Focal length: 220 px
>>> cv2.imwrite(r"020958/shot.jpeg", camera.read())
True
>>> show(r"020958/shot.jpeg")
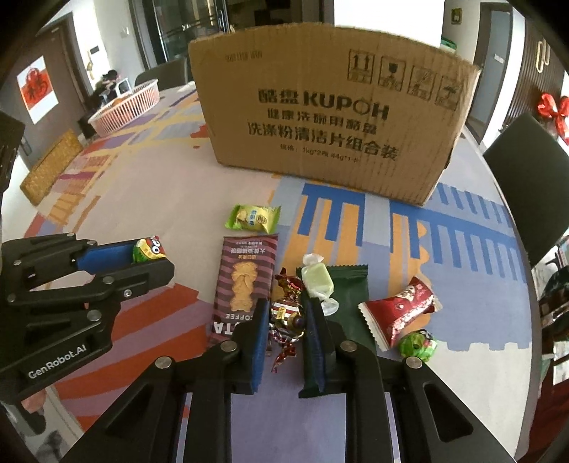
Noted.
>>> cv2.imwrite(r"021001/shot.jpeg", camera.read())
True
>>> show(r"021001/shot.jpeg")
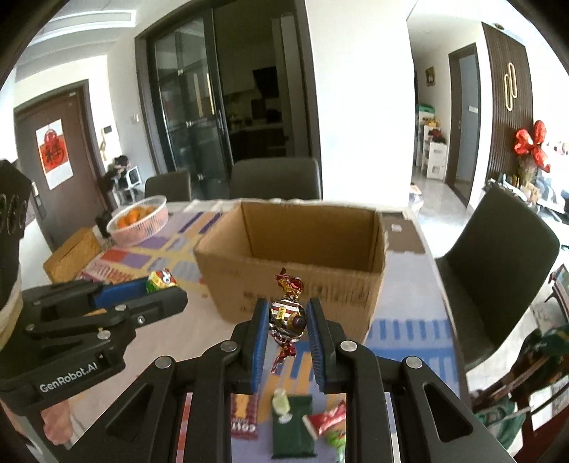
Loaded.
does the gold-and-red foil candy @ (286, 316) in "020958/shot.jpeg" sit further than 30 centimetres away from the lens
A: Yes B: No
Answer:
B: No
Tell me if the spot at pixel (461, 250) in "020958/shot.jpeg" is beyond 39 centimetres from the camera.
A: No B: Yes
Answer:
A: No
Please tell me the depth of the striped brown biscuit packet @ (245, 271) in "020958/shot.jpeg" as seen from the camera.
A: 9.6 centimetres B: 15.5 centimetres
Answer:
B: 15.5 centimetres
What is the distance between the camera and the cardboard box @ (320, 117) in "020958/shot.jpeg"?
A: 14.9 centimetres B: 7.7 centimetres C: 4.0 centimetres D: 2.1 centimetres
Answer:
A: 14.9 centimetres
